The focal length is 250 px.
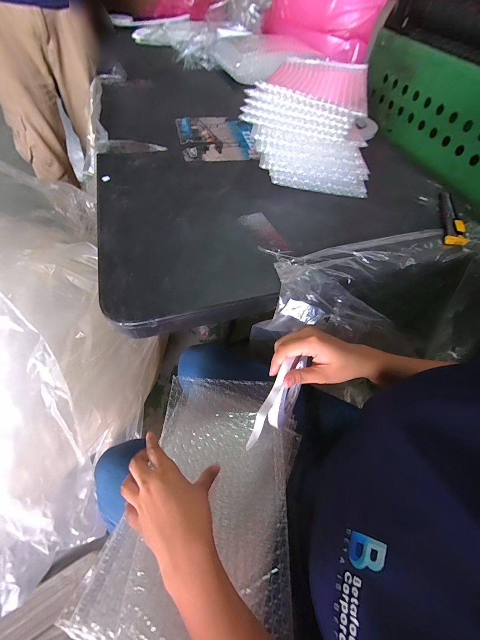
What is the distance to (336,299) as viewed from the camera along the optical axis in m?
0.340

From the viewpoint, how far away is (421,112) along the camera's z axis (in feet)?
2.429

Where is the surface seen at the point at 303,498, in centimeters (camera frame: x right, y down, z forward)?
(8.2, 23.0, 32.5)

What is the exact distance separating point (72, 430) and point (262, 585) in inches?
13.16

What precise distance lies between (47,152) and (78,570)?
1.328 m

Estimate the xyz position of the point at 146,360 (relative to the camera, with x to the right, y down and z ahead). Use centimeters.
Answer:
(-22.3, 9.7, 60.3)

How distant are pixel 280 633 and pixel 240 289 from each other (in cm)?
39.4

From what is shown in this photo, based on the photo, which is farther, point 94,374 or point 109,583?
point 94,374

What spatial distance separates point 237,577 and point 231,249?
418 millimetres

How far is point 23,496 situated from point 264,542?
32.8 cm

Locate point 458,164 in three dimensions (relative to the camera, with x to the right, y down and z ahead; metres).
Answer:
(0.578, -0.412, 0.667)

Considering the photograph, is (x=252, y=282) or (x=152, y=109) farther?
(x=152, y=109)

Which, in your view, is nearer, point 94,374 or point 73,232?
point 94,374

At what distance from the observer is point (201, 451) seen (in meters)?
0.377

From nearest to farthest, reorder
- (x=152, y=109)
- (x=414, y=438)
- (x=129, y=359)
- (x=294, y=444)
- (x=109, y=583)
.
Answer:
1. (x=414, y=438)
2. (x=109, y=583)
3. (x=294, y=444)
4. (x=129, y=359)
5. (x=152, y=109)

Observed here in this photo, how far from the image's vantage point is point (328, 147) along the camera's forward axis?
0.434 m

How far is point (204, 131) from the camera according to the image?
58.2 centimetres

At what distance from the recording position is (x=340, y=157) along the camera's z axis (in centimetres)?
44.1

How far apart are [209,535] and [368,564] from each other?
148mm

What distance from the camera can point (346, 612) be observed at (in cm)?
16.0

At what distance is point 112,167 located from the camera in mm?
476

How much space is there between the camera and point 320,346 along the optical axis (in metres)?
0.304

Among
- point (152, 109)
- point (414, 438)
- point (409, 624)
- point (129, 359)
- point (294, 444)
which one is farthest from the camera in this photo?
point (152, 109)
